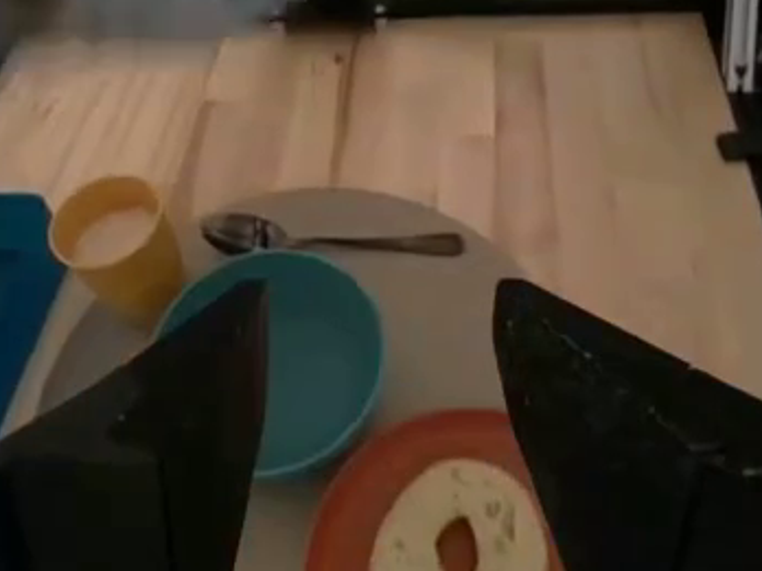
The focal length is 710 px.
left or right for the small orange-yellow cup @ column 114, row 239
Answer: Should be left.
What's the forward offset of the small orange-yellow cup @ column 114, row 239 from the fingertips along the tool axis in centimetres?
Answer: Close to 36.0 centimetres.
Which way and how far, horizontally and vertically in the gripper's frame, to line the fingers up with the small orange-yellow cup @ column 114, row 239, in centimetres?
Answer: It's 16.1 centimetres to the left and 14.6 centimetres down in the gripper's frame.
